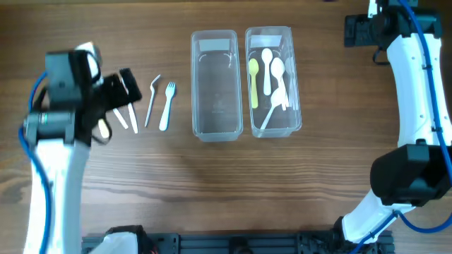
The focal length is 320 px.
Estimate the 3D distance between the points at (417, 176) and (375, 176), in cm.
7.7
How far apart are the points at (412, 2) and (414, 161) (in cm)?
29.2
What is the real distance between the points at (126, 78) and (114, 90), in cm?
3.6
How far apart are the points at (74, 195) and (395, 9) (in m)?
0.553
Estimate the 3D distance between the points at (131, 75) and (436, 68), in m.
0.513
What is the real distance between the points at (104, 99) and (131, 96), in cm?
6.9
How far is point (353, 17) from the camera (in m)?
0.704
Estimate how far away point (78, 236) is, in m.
0.429
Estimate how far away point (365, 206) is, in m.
0.600
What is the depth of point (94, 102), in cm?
52.5
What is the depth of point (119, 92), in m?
0.604
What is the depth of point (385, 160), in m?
0.490
